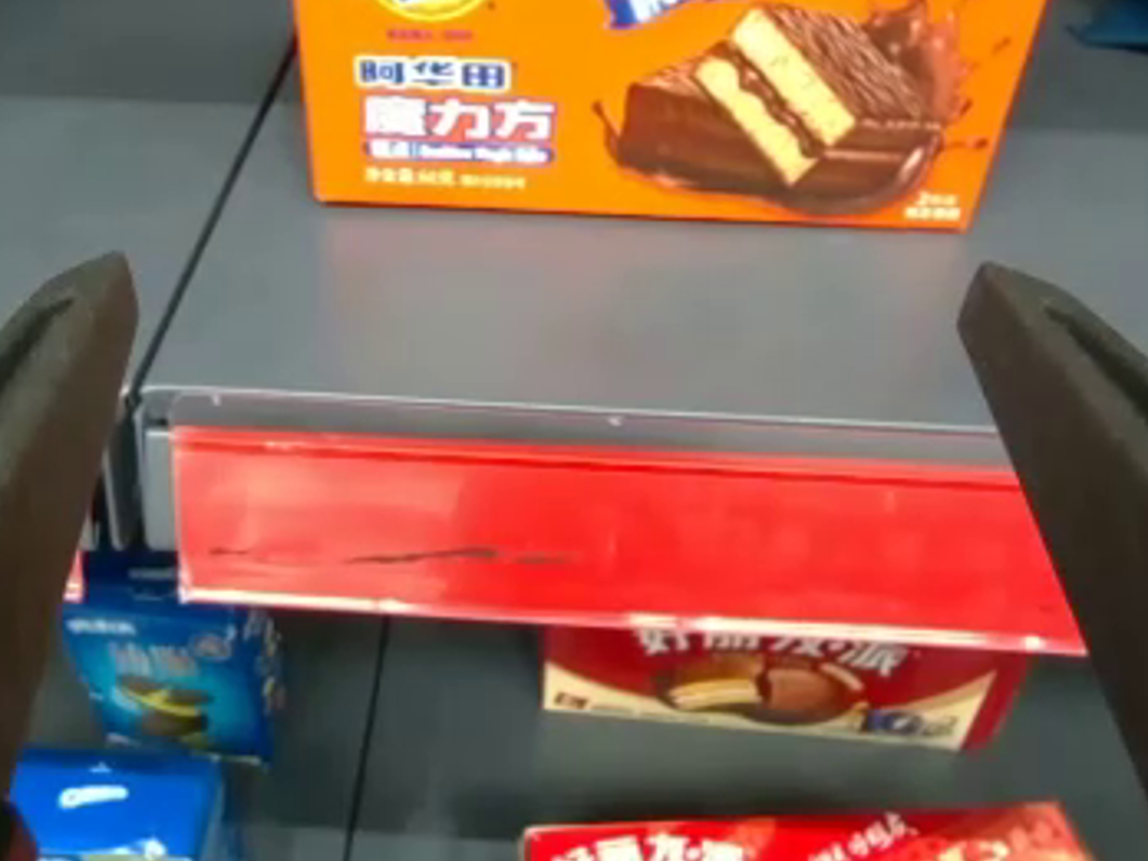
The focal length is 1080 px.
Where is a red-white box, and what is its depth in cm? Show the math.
Position in the image: (1001, 852)
Opposite edges: (526, 852), (1086, 852)
Size in pixels = 1086 - 526 = 560 px
True size ≈ 25.0 cm
Depth = focal length × true size / size in pixels = 1080 × 25.0 / 560 = 48.2 cm
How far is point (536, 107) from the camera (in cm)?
29.1
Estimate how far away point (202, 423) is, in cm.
25.0
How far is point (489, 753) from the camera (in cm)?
62.1
